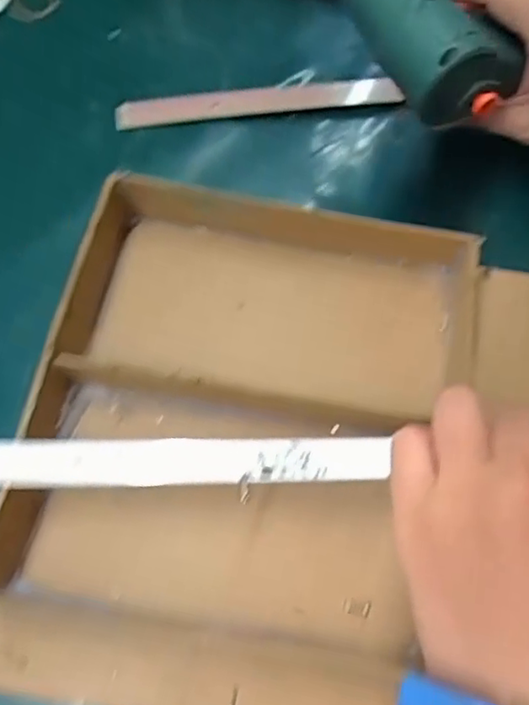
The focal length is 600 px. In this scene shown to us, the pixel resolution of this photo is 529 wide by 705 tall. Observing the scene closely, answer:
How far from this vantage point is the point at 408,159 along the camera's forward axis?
393mm

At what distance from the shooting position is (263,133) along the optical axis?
1.309 feet

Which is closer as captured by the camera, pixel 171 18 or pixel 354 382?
pixel 354 382

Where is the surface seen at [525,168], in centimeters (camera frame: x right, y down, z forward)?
(16.6, -11.5, 37.6)

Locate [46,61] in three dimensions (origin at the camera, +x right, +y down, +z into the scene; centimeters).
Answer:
(-14.0, -18.8, 42.3)

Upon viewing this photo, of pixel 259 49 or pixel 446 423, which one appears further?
pixel 259 49

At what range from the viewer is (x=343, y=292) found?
34.4 cm

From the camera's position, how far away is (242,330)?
1.131 ft

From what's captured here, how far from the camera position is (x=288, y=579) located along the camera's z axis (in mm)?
280

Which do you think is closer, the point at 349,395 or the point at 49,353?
the point at 49,353

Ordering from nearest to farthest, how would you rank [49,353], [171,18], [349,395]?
[49,353]
[349,395]
[171,18]

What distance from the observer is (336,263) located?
0.348 m

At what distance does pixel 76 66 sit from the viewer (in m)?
0.425

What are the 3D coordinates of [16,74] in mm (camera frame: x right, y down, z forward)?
(-159, -179, 421)

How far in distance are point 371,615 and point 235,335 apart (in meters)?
0.165

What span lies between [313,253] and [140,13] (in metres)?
0.231

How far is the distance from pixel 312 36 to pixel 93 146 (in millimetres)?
166

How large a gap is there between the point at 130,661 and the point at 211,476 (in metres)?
0.090

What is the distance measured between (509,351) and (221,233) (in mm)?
177

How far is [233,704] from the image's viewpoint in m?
0.263

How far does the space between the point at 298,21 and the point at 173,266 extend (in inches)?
8.26

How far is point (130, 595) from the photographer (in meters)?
0.276

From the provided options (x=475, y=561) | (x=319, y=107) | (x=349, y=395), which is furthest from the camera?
(x=319, y=107)
